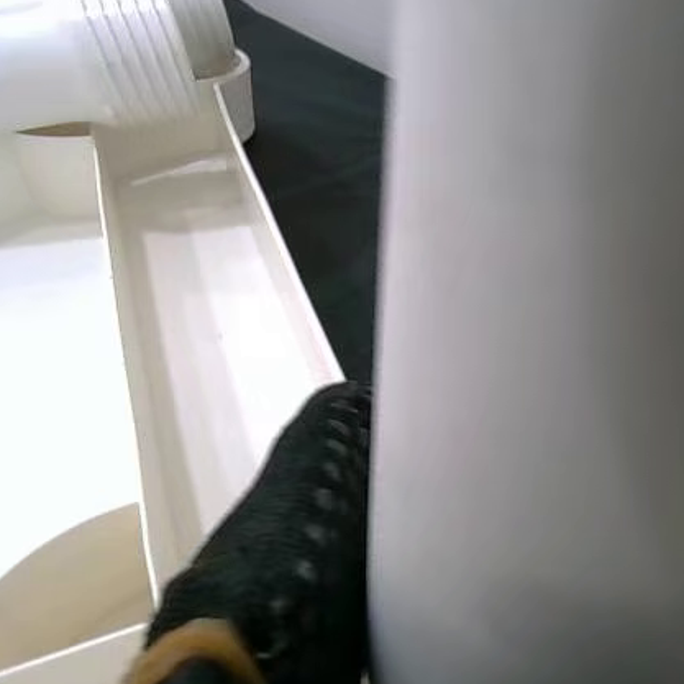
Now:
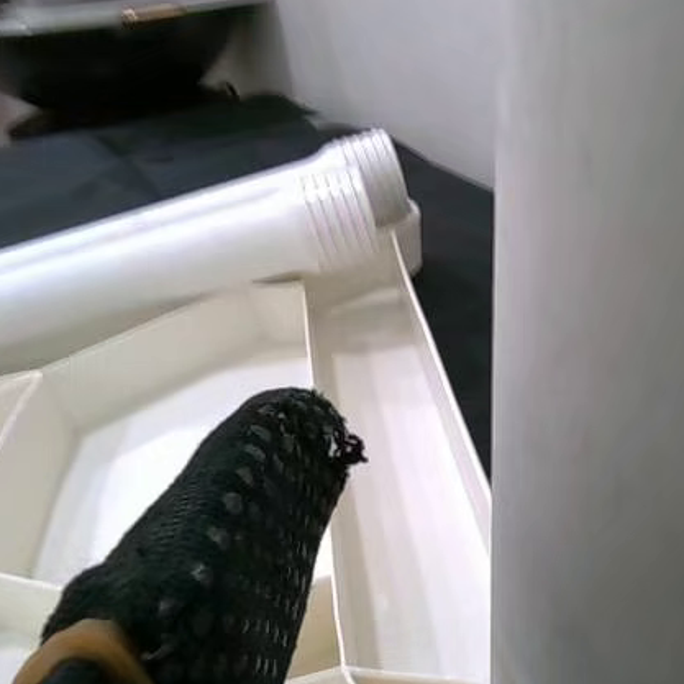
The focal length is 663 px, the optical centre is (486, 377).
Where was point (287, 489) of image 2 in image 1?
on the gripper
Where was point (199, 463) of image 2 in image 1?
on the gripper
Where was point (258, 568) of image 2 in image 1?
on the gripper
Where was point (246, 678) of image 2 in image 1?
on the gripper
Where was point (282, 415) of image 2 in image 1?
on the gripper
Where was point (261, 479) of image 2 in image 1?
on the gripper
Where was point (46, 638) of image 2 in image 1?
on the gripper
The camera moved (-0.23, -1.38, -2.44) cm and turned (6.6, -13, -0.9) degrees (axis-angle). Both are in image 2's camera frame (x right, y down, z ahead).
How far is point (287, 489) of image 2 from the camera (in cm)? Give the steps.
In image 1: it moves with the camera, so can't triangulate
Estimated depth ~ 7.8 cm
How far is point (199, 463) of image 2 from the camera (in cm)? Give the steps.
In image 1: it moves with the camera, so can't triangulate
Estimated depth ~ 7.4 cm
